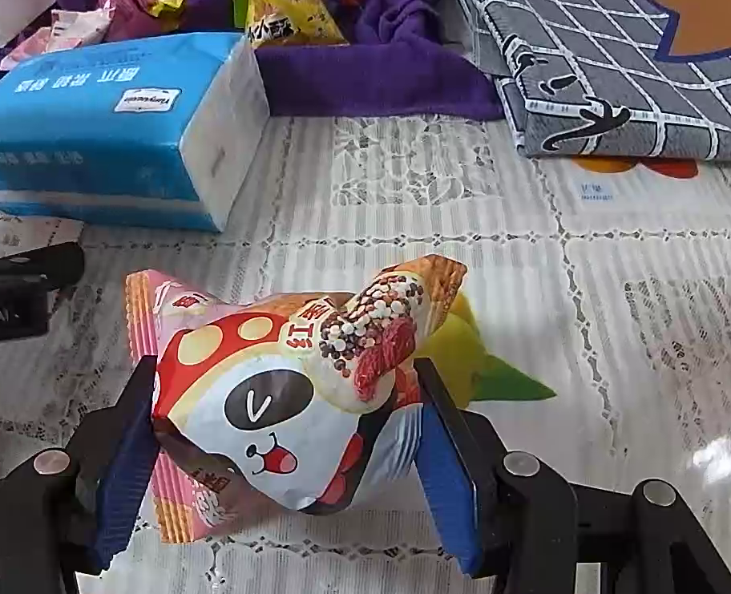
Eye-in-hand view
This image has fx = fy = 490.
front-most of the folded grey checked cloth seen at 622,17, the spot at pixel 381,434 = spot at pixel 381,434
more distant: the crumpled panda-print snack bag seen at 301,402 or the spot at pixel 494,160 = spot at pixel 494,160
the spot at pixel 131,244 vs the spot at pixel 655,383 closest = spot at pixel 655,383
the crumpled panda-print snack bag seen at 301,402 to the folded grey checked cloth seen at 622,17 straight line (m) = 0.34
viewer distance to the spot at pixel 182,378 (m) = 0.09
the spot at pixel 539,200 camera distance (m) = 0.21
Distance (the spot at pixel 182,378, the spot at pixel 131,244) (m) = 0.14
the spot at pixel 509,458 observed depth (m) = 0.08
